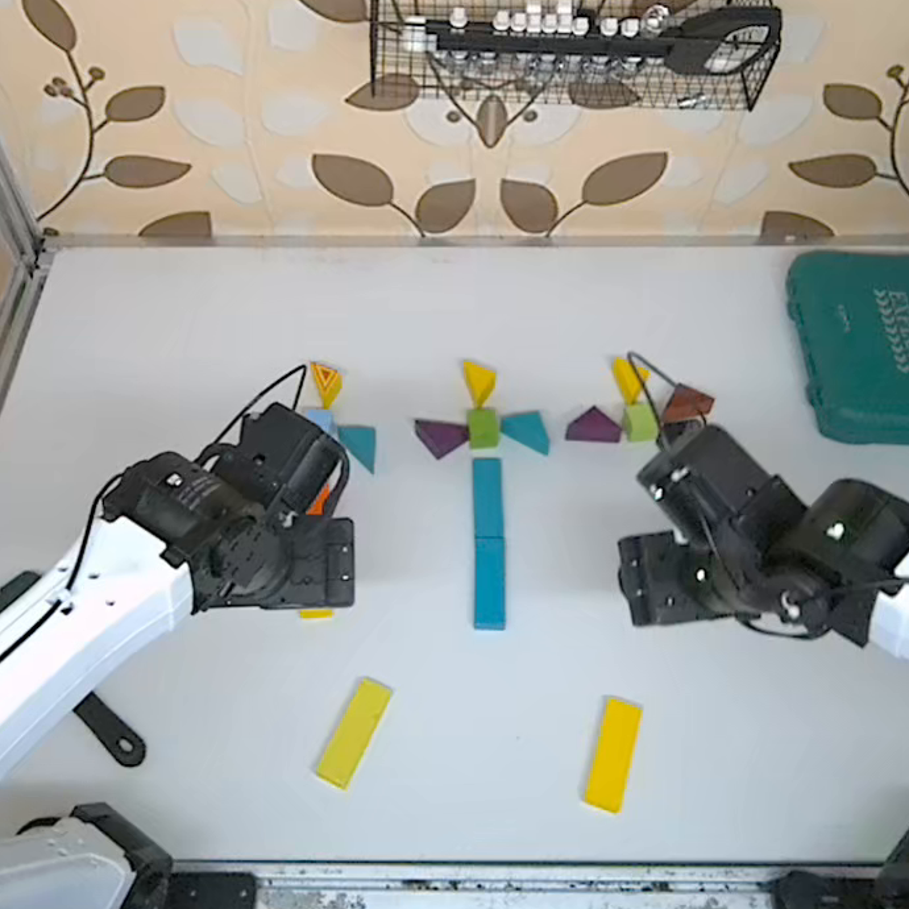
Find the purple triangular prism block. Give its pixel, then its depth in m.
(440, 438), 1.034 m
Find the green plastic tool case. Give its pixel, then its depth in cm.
(892, 351), 105.7 cm
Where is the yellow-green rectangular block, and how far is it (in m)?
(358, 726), 0.858 m
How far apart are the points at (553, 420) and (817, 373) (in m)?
0.293
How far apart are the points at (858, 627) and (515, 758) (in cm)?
40.7
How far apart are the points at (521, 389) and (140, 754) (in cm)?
52.7
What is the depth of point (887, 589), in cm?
51.4
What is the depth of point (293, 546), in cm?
72.1
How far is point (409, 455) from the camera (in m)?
1.042
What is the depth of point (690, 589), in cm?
69.1
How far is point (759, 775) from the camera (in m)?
0.834
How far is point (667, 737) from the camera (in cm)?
85.0
